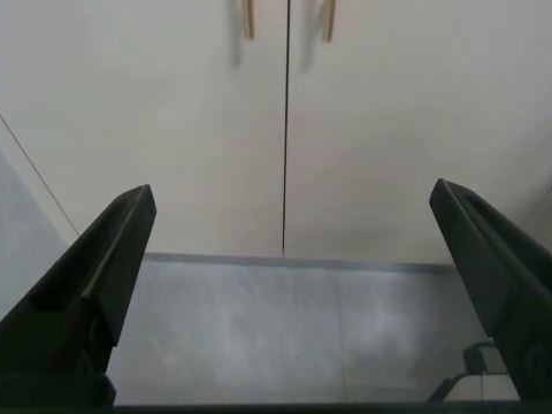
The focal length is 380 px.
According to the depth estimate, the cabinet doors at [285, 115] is 476 millimeters from the camera.
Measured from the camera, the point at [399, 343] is 716 millimeters away.
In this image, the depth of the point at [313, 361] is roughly 692 millimeters.
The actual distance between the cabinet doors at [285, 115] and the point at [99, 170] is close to 291 millimeters.
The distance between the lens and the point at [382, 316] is 753 millimeters.
